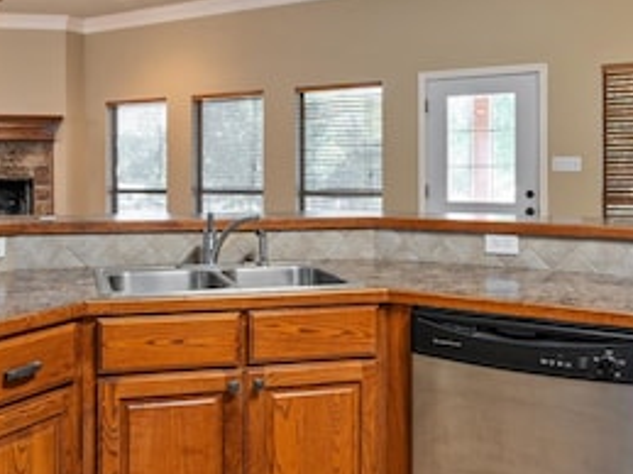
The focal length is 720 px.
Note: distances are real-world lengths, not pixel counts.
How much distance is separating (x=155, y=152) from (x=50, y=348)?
18.1 feet

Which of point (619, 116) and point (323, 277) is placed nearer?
point (323, 277)

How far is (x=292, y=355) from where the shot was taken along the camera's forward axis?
232cm

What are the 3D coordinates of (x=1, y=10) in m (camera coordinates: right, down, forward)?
(-3.23, -2.30, 6.74)

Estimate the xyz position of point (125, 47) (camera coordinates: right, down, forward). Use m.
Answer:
(-2.03, -2.00, 7.19)

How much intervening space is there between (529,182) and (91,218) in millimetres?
3752

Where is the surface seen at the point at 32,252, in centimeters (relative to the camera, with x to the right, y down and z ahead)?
(-107, 6, 262)

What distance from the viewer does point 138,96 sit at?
7.18m

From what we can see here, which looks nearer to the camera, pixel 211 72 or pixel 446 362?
pixel 446 362

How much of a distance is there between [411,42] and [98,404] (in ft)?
14.7

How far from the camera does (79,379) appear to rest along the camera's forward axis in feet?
6.95

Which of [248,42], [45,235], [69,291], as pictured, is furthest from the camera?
[248,42]

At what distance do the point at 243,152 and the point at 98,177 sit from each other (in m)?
1.76

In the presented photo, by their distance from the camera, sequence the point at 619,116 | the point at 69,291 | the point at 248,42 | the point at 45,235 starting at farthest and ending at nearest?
the point at 248,42, the point at 619,116, the point at 45,235, the point at 69,291

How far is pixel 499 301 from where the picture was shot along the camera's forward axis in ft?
7.31

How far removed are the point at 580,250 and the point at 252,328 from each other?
4.11 feet

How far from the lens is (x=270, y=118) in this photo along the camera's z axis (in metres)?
6.59

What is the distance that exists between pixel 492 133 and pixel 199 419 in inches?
161

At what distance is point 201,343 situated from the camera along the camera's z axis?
2224 mm

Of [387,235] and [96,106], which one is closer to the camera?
[387,235]

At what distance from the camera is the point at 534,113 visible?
552cm

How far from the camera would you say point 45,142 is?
7.23 metres

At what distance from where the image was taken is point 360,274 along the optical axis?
266cm
